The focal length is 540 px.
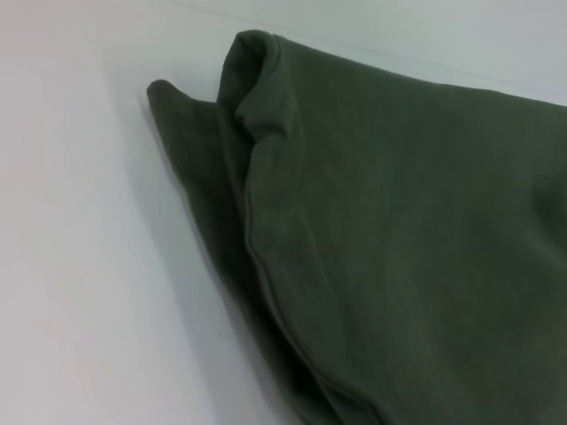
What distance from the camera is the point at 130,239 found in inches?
8.78

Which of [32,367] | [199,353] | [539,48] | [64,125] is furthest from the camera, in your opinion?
[539,48]

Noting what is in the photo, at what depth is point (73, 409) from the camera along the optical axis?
0.569ft

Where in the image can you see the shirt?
(399,230)

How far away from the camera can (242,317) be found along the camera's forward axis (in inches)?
8.79

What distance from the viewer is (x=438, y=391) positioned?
0.247 meters

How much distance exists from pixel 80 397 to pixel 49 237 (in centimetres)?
6.3

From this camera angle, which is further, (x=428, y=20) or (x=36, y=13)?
(x=428, y=20)

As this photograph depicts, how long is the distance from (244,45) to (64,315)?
16.2 centimetres

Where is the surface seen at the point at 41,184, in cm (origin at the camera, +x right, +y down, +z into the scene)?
(-9.5, -1.3, 22.0)

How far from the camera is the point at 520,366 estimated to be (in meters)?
0.285

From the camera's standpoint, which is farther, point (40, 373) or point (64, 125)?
point (64, 125)

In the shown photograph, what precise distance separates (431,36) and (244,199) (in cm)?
36.1

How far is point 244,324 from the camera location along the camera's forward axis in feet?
0.727

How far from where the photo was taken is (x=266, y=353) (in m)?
0.217

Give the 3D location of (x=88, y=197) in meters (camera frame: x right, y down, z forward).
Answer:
(-0.079, -0.008, 0.227)

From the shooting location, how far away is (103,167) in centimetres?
24.0

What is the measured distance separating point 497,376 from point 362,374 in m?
0.088
